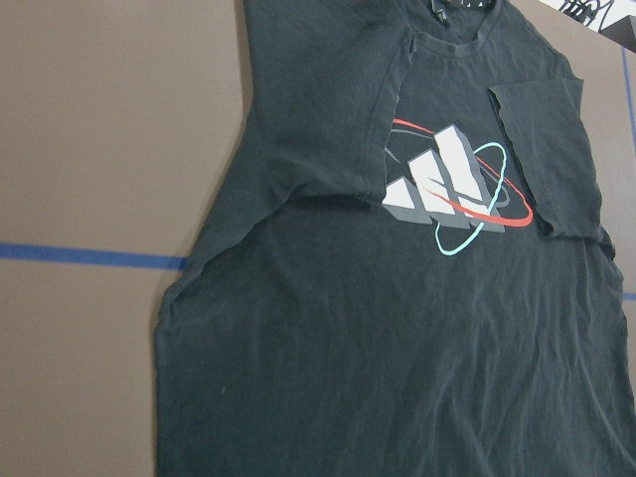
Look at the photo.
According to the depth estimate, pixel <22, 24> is 30.5 cm from the camera.
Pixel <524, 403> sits 46.4 cm from the camera.
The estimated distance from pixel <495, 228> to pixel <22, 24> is 45.0 cm.
